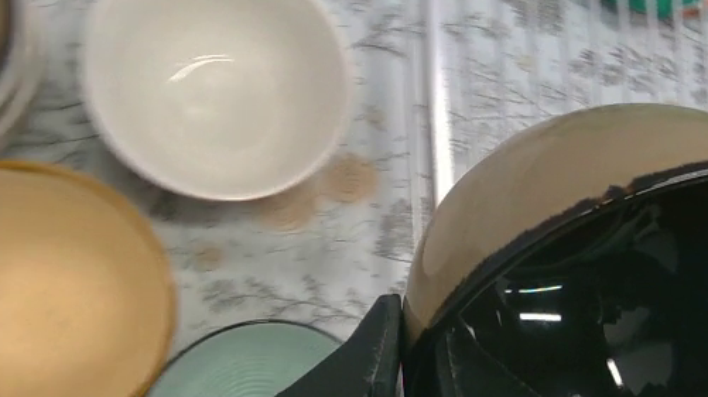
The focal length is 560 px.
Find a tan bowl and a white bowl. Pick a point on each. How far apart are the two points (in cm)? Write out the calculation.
Tan bowl: pixel (635, 255), depth ≈ 17.7 cm
White bowl: pixel (216, 71), depth ≈ 29.3 cm
Gap across the image ≈ 20.1 cm
Depth gap = 29.3 − 17.7 = 11.6 cm
Distance = √(gap across the image² + depth gap²) = √(20.1² + 11.6²) = 23.2 cm
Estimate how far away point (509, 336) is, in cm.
17.3
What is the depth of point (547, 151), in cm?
11.2
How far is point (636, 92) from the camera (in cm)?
41.4
